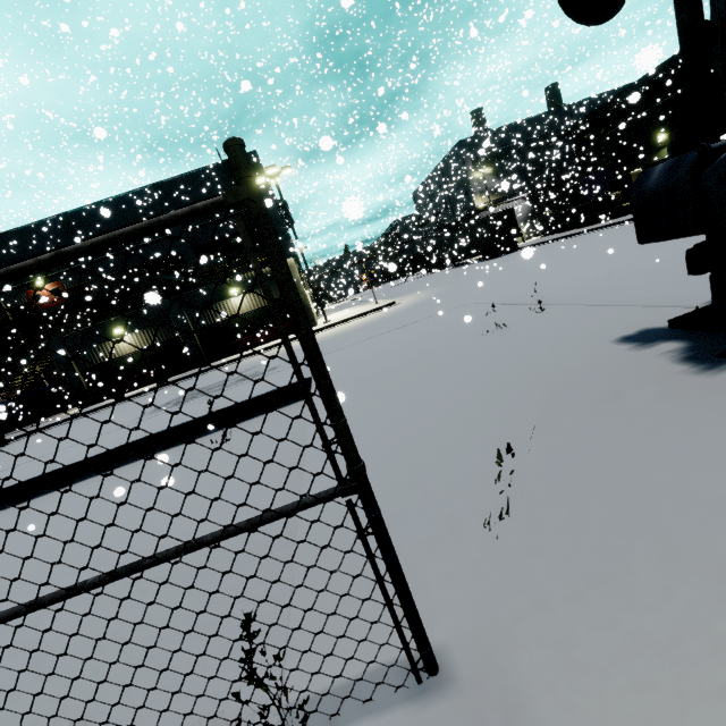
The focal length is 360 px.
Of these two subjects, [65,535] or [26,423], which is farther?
[26,423]

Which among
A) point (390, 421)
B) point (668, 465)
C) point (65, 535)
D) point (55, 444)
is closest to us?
point (668, 465)

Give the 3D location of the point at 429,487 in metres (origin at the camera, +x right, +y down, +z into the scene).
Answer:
(0.50, 0.94, 2.73)

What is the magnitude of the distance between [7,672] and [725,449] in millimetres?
4937

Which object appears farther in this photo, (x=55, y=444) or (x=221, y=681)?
(x=55, y=444)

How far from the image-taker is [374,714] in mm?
1417

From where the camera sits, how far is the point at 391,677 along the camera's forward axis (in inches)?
60.1

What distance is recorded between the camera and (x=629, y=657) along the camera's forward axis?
1331mm

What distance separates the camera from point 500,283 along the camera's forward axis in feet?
51.2

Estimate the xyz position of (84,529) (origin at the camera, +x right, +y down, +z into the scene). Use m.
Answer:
(-4.22, 2.52, 5.50)

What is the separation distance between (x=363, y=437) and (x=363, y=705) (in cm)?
262

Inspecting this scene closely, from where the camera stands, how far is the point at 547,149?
49188 mm

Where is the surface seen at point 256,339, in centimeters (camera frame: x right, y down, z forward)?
(-742, -163, 2539)

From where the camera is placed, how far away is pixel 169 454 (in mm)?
7945

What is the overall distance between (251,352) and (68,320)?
20.7 m

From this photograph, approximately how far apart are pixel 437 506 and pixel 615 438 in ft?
4.36

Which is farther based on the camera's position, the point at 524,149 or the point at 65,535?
the point at 524,149

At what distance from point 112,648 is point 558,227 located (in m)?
40.9

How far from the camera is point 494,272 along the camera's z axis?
843 inches

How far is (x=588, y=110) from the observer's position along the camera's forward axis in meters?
49.0

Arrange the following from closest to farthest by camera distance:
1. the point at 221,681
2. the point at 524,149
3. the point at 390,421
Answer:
the point at 221,681
the point at 390,421
the point at 524,149

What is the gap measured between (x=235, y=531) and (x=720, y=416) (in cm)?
301

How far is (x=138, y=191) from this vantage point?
3005cm
